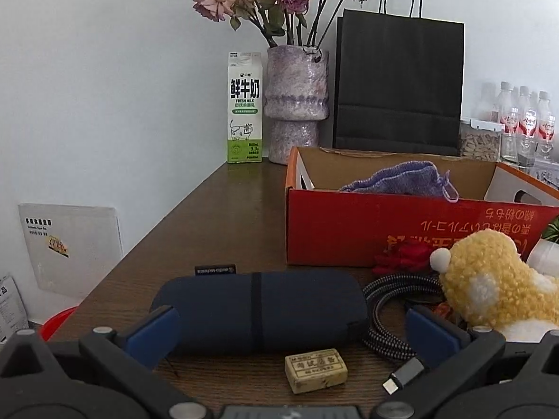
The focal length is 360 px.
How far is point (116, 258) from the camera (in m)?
0.960
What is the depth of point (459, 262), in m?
0.195
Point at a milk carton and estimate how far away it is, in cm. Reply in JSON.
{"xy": [244, 67], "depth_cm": 67.1}
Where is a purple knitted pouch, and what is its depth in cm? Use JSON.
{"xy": [420, 179], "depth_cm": 27.1}
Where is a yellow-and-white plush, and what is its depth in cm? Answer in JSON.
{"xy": [491, 288], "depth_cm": 17.9}
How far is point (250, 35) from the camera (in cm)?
73.0
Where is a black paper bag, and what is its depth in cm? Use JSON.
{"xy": [399, 69], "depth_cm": 63.9}
